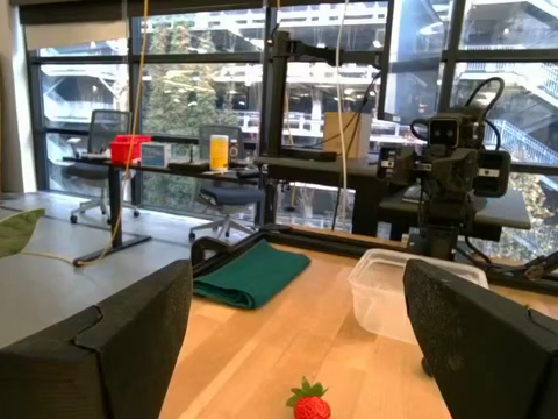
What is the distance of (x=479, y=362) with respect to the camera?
0.079 metres

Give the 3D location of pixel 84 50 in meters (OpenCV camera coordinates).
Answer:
(-2.016, -1.641, 3.809)

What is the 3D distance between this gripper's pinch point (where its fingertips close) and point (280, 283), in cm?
51.4

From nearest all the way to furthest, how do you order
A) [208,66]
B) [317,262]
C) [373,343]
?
[373,343], [317,262], [208,66]

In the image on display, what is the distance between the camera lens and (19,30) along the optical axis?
3849 millimetres

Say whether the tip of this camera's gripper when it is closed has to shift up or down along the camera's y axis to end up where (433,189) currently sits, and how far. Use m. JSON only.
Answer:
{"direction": "up", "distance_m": 0.052}

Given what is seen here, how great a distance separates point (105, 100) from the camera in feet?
12.658

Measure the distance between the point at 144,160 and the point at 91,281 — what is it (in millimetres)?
895

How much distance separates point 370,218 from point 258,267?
1.665 ft

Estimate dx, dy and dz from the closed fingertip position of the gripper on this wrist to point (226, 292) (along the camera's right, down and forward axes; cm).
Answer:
(-8.6, 10.4, 44.9)

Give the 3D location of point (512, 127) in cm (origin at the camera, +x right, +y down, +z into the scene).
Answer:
(160.7, -56.6, 264.0)

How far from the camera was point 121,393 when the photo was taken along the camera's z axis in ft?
0.212

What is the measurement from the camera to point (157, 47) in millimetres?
3603

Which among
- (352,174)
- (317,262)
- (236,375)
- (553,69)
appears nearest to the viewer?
(236,375)

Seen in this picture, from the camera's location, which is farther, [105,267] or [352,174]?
[105,267]

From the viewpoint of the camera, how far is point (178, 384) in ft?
1.230

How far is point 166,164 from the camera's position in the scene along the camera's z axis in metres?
2.364

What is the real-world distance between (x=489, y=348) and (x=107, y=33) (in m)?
4.314

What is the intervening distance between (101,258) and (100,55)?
2.197 m

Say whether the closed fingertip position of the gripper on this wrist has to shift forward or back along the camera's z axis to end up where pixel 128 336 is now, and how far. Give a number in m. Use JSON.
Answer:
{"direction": "back", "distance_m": 0.044}

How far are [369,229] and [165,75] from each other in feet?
10.473

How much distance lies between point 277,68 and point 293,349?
0.941 m

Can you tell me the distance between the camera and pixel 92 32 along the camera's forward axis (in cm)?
366.3

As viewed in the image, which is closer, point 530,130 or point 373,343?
point 373,343

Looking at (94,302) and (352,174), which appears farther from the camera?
(94,302)

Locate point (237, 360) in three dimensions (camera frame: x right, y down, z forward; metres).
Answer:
(-0.047, 0.171, 0.424)

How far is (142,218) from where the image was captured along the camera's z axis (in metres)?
3.854
